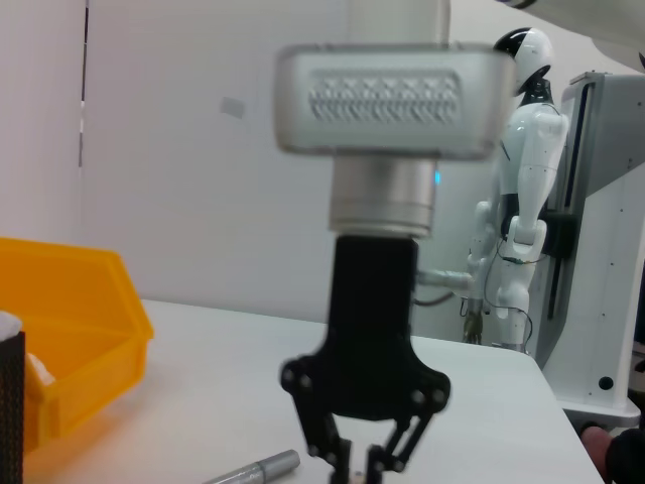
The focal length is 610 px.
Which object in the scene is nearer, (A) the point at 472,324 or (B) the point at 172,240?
(B) the point at 172,240

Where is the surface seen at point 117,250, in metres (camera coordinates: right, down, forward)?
(-0.268, 0.009, 0.834)

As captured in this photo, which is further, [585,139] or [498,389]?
[585,139]

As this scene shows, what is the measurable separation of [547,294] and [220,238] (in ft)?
4.689

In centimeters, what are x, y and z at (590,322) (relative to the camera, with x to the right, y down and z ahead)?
(83.9, 23.8, 189.4)

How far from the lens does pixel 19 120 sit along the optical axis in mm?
696

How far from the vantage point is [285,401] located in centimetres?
52.4

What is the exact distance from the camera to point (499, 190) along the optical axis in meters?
2.111

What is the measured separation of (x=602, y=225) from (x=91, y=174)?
5.085 ft

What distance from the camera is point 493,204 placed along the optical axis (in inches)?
88.04

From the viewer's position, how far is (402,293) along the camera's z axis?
0.297m

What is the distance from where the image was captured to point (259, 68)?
788mm

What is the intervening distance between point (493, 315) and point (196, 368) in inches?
58.87

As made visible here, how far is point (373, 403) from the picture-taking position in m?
0.298

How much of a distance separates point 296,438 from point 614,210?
1.677 metres

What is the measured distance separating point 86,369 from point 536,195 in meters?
1.611

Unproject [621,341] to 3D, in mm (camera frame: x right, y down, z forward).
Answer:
(935, 297, 1896)

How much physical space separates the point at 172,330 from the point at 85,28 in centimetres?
41.7

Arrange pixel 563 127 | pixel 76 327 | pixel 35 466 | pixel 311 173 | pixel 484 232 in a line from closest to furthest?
1. pixel 35 466
2. pixel 76 327
3. pixel 311 173
4. pixel 563 127
5. pixel 484 232

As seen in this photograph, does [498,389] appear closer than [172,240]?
Yes

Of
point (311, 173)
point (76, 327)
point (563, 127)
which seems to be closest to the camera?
point (76, 327)

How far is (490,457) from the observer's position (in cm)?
45.8

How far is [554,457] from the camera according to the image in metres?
0.470
